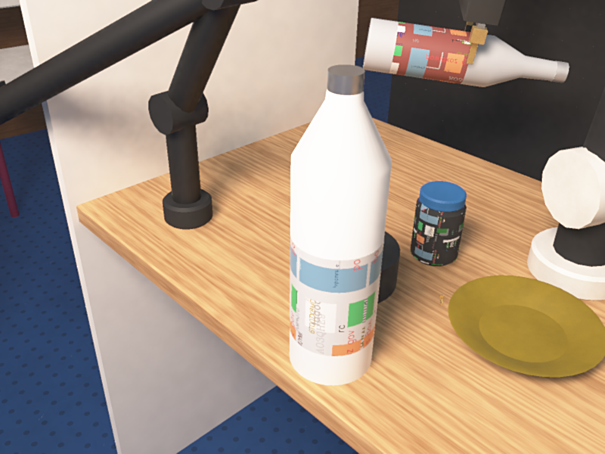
Looking through the camera, the plate @ [527, 325] is about 70.2 cm away.
Looking through the camera, the spot at pixel [191, 392] is about 128.7 cm away.
Taking the bottle @ [337, 234] as the reference, the jar @ [438, 223] is farther away by 23.5 cm.
The direct distance between the bottle @ [337, 234] and the plate @ [527, 325] works out to 30.4 cm.
The spot at pixel [525, 333] appears at a camera distance of 69.1 cm.
